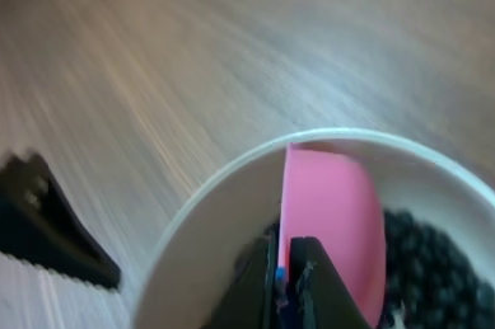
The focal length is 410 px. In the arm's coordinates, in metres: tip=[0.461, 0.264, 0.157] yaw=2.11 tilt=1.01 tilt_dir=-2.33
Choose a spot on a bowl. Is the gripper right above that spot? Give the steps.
Bowl: at (426, 184)
Spot straight below the gripper: (388, 301)
Gap right in the image ≈ 0.027 m
Gap up in the image ≈ 0.041 m
Image right, in the arm's axes = (cos(yaw), sin(yaw)) = (cos(2.11), sin(2.11)) = (-0.513, 0.858)
Image up, in the arm's axes = (-sin(yaw), cos(yaw)) = (-0.858, -0.513)
Move = gap right × image right + gap up × image up = 0.027 × (-0.513, 0.858) + 0.041 × (-0.858, -0.513) = (-0.049, 0.002) m
Target = tip + move = (0.461, 0.264) + (-0.049, 0.002) = (0.412, 0.266) m
Distance to move = √((-0.049)² + 0.002²) = 0.049 m
Lined up (within 0.02 m)? 0.049 ≥ 0.02, so no
